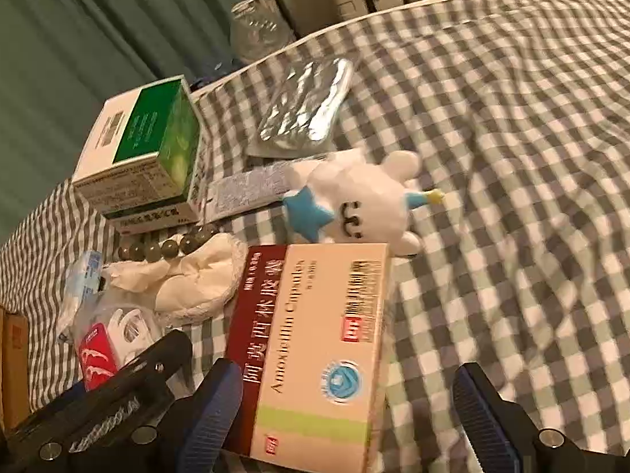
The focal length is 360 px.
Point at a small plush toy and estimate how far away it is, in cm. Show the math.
Pixel: (341, 198)
Endpoints: (291, 186), (421, 205)
Size in pixels = sqrt((421 - 291)**2 + (205 - 186)**2) = 131 px
Physical size ~ 6.1 cm
Distance from the camera = focal length * physical size / size in pixels = 360 * 6.1 / 131 = 16.8 cm
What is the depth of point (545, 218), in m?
0.155
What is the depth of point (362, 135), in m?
0.207
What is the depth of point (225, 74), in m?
1.214
